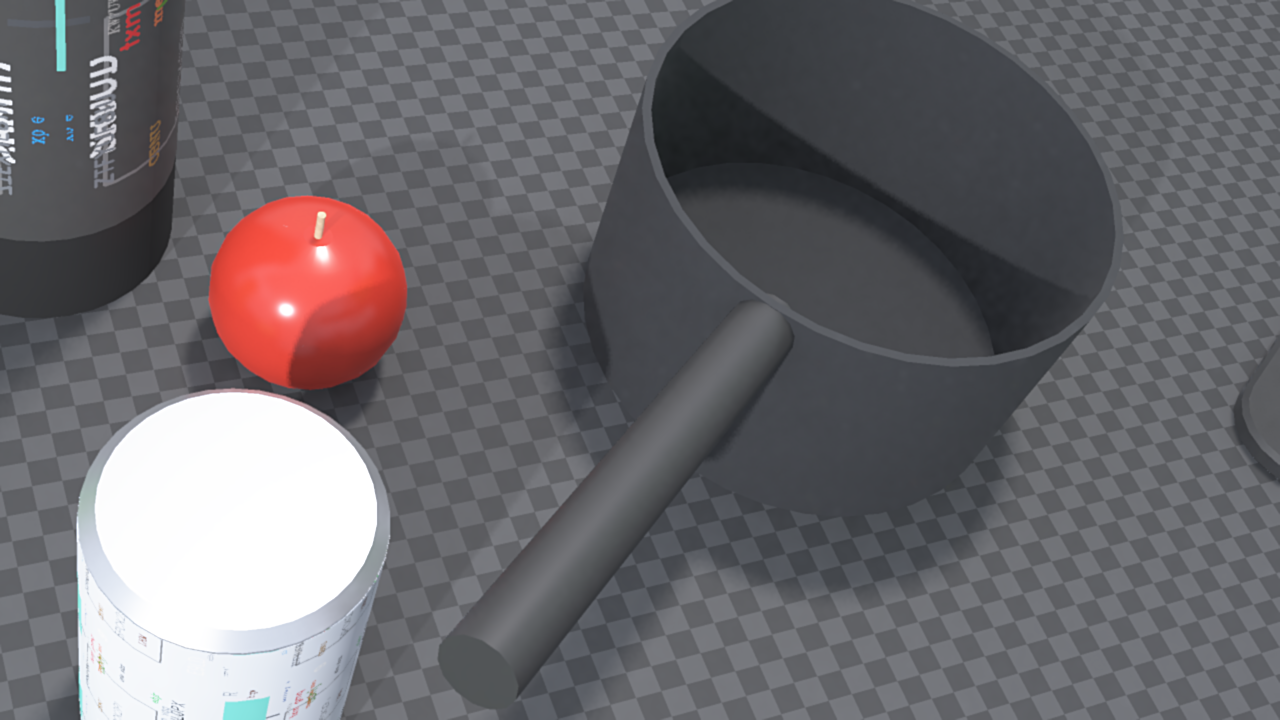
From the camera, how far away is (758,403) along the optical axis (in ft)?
1.77

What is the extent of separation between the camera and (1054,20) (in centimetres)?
78.6

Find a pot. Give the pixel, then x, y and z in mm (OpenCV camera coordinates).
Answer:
(842, 220), at (81, -56, 665)

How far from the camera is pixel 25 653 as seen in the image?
0.48 m

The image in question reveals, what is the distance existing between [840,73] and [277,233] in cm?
23.2

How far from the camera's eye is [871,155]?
2.177 feet

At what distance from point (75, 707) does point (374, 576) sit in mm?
129

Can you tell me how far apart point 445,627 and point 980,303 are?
0.26 m

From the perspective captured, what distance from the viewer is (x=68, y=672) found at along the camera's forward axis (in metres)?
0.48

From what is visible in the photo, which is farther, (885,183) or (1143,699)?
(885,183)

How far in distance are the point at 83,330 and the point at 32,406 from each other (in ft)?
0.11

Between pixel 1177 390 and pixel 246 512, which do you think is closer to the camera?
pixel 246 512

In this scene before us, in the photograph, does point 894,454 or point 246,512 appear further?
point 894,454

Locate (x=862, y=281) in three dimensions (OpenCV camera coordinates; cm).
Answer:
(8.6, -3.0, 64.8)

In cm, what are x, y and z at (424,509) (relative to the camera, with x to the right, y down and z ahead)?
(-7.0, 4.9, 54.3)

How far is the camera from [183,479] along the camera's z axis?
1.322ft

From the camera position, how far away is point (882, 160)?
66.3 centimetres

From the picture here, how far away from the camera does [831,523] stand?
58.2cm
